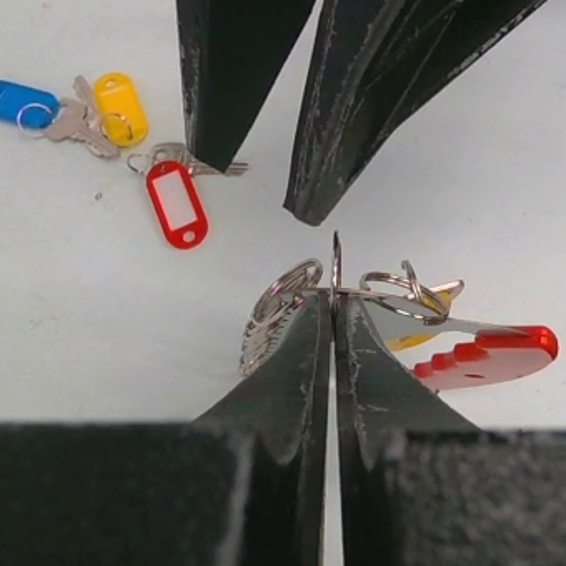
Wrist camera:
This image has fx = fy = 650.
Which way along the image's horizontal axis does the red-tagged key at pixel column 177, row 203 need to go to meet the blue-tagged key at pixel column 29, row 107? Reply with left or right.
left
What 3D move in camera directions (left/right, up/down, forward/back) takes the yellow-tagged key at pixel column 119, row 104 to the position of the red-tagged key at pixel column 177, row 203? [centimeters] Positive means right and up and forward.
(3.6, -5.4, -1.9)
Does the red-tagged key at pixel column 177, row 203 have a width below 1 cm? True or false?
False.
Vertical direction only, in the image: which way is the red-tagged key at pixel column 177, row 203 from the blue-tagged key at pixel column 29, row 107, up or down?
down
